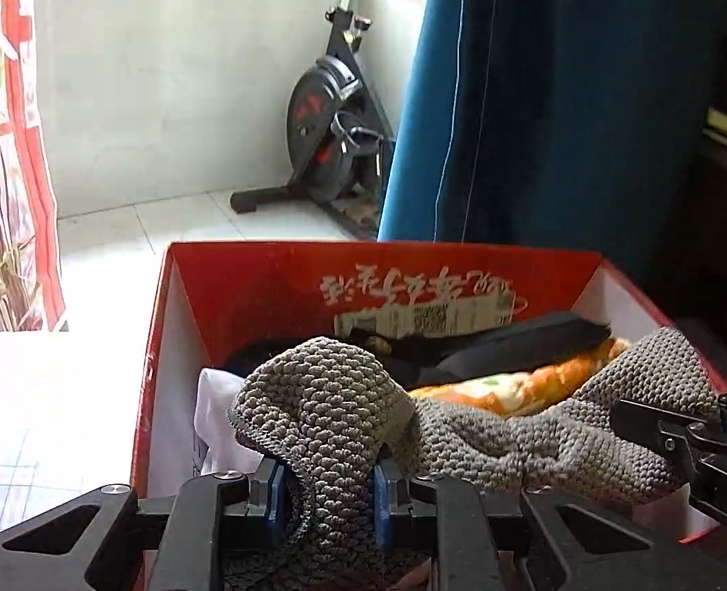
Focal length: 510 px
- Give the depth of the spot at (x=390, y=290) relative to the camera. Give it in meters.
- Approximately 0.327 meters.
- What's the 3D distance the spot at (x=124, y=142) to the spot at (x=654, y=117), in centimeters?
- Approximately 174.3 centimeters.
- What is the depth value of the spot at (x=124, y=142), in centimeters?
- Approximately 167.0 centimeters.
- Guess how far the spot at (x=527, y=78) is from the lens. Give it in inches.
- Approximately 15.2 inches.
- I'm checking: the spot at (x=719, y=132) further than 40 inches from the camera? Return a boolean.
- False
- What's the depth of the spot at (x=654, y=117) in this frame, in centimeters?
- Approximately 39.8 centimeters.
